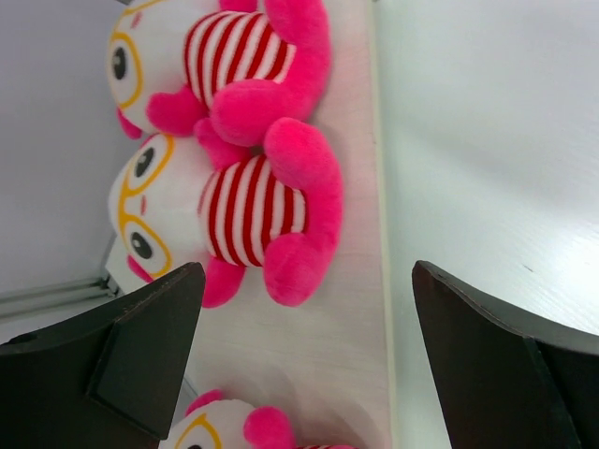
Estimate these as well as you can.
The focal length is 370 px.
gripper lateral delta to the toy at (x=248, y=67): Left 3.7 centimeters
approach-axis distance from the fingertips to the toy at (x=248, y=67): 13.8 centimeters
